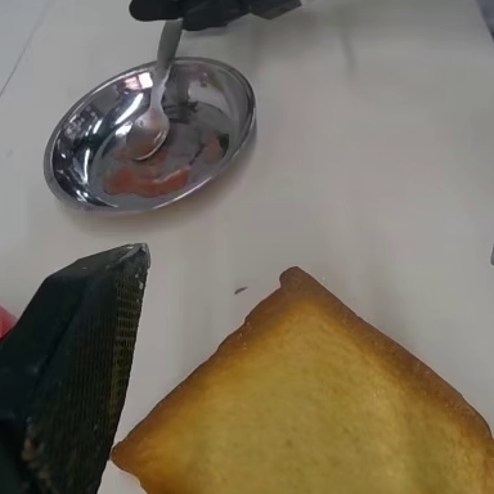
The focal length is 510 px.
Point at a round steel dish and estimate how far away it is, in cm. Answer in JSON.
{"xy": [93, 171], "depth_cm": 33.2}
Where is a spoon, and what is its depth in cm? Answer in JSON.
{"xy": [149, 128], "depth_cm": 35.0}
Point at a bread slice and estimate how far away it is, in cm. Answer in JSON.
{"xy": [313, 420], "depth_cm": 19.2}
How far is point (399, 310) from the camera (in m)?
0.234
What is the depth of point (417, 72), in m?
0.333
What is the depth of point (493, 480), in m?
0.169
